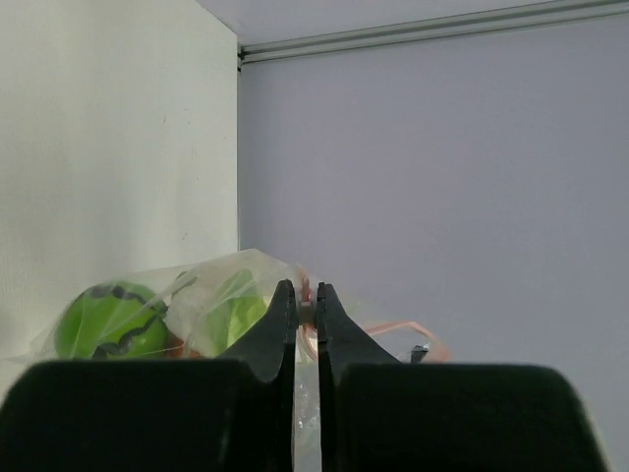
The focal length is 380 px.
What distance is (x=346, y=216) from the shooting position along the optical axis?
82.3cm

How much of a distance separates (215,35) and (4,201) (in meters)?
0.494

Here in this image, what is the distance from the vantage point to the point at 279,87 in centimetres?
85.0

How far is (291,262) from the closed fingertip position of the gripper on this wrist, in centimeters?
72.6

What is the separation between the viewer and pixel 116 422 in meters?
0.030

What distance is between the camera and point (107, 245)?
0.500 m

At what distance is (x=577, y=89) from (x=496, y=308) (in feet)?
1.369

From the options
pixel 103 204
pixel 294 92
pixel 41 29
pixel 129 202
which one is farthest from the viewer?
pixel 294 92

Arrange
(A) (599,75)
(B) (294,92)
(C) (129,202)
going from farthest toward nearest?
(B) (294,92)
(A) (599,75)
(C) (129,202)

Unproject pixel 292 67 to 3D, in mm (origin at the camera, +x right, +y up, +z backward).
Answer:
(-52, 377, -836)

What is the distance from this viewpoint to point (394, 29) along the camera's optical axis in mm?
746

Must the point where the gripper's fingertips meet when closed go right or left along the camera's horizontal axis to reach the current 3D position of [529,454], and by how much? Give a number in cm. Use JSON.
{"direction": "right", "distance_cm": 1.8}

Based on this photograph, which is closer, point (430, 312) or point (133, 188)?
point (133, 188)

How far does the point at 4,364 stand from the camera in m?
0.386

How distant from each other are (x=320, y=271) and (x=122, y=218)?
0.441 metres

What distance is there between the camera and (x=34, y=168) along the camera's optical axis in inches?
16.07

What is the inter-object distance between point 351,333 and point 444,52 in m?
0.786

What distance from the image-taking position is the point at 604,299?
2.230 feet

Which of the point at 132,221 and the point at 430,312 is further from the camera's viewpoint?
the point at 430,312

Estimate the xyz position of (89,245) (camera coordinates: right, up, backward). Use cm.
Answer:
(-28.2, -0.7, -47.4)

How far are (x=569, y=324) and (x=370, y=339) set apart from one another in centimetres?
77.5

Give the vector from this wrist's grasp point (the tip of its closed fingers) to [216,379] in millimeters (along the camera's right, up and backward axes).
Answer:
(-6, 8, 117)

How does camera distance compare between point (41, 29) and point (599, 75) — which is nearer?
point (41, 29)

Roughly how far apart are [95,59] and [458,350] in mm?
776

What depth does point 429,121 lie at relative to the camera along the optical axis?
0.753 meters

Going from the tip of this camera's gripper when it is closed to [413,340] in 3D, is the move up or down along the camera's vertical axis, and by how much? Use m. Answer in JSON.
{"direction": "down", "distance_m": 0.188}

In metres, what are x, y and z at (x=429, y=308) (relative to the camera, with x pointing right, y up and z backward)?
(0.232, -0.140, -0.779)
